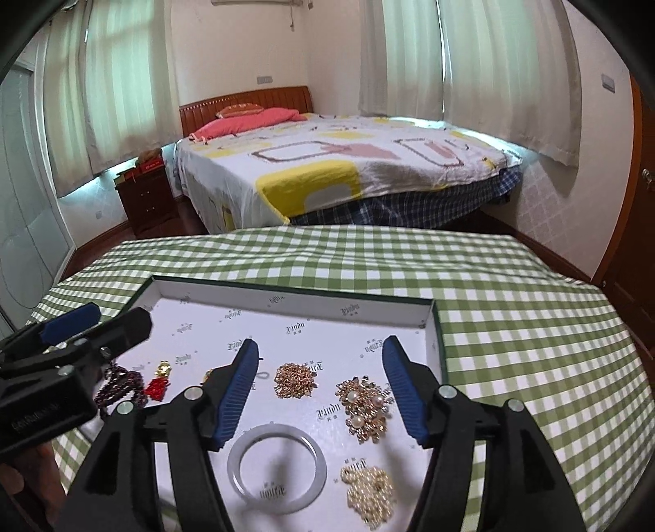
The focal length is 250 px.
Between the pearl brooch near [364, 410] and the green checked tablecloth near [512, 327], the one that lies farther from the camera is the green checked tablecloth.
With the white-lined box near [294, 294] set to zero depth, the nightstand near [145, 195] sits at 1.358 metres.
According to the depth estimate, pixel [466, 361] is 0.194 metres from the camera.
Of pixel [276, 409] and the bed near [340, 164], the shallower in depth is pixel [276, 409].
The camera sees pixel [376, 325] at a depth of 0.236 metres.
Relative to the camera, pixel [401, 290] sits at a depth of 0.262 metres.
